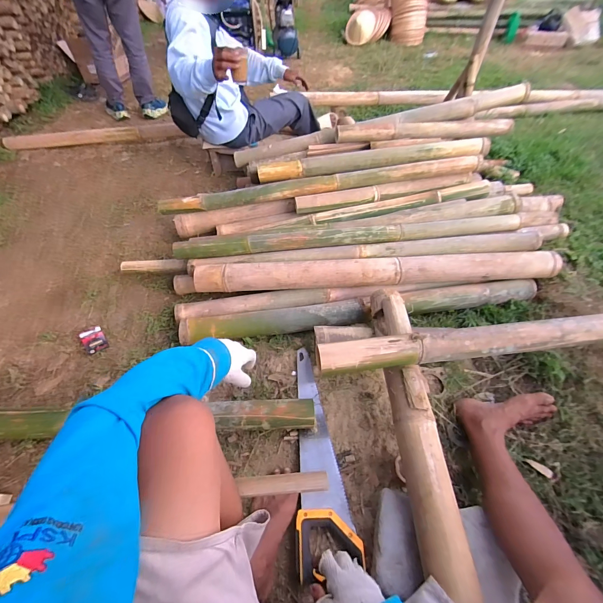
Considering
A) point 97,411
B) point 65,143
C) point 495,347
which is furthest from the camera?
point 65,143

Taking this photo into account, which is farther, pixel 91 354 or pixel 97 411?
pixel 91 354

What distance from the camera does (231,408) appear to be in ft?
2.508

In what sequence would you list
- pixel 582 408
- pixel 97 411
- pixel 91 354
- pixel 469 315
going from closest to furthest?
pixel 97 411
pixel 582 408
pixel 91 354
pixel 469 315

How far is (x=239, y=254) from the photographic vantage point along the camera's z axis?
1.057m

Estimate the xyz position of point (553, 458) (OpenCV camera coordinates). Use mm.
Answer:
(607, 377, 738)

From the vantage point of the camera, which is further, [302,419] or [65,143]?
[65,143]

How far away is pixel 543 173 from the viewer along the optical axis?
1.620 m

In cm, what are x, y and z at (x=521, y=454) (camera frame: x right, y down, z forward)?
(55.6, 38.6, 77.4)

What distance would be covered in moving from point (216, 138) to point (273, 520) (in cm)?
169.1

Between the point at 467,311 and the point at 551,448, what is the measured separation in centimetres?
45.1

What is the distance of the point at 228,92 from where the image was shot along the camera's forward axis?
150.6cm

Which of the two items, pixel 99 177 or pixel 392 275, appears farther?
pixel 99 177

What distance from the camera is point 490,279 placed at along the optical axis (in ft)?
3.465

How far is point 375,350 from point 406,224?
571 millimetres

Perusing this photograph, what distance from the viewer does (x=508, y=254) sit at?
3.334 ft

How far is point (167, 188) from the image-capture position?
1.715 meters

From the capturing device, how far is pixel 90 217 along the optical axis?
1505 mm

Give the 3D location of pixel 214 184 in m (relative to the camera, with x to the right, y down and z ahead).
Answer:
(-0.502, -0.675, 1.760)

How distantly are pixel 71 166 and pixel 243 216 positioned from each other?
1402mm

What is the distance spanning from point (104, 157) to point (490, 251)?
2.278m

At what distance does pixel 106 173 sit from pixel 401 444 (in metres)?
2.104

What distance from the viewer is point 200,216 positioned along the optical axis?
1265mm
